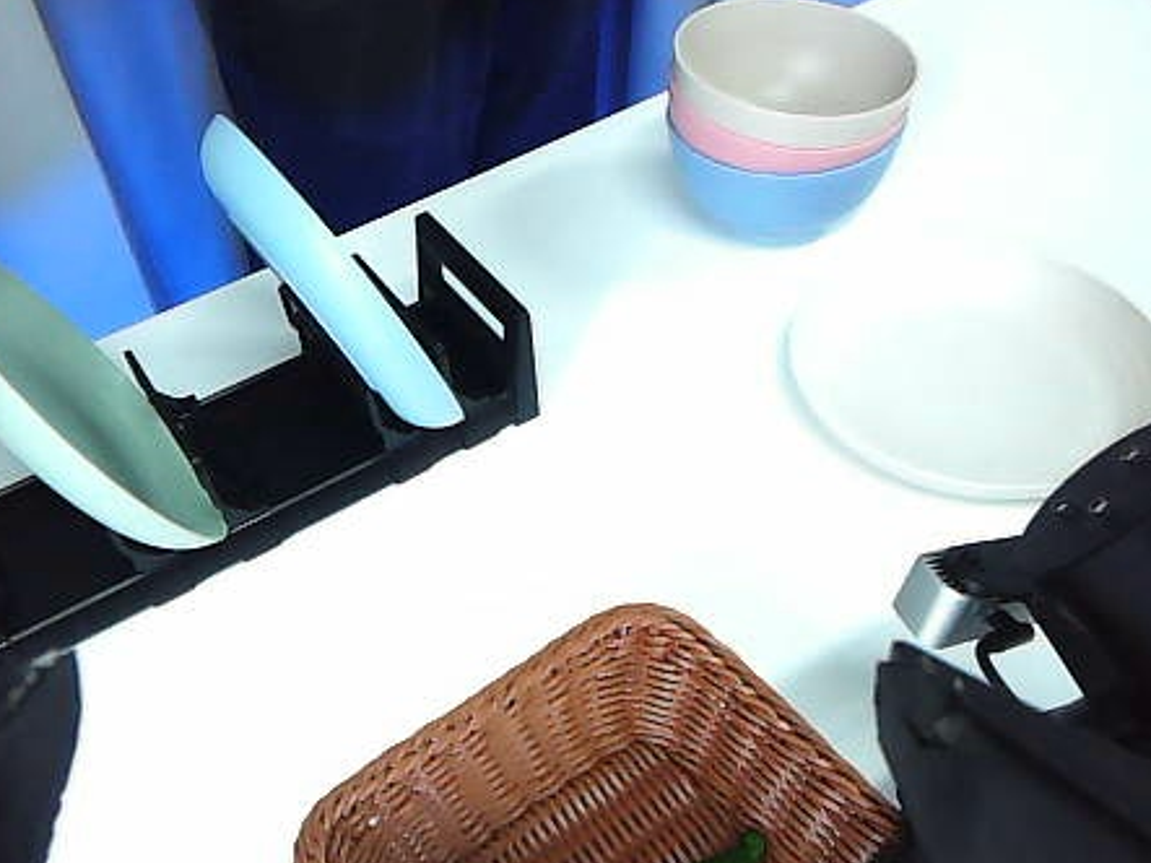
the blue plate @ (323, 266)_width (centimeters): 3.1
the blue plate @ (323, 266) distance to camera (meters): 0.537
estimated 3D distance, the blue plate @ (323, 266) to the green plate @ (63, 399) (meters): 0.141
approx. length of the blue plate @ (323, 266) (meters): 0.191
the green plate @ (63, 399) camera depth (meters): 0.560
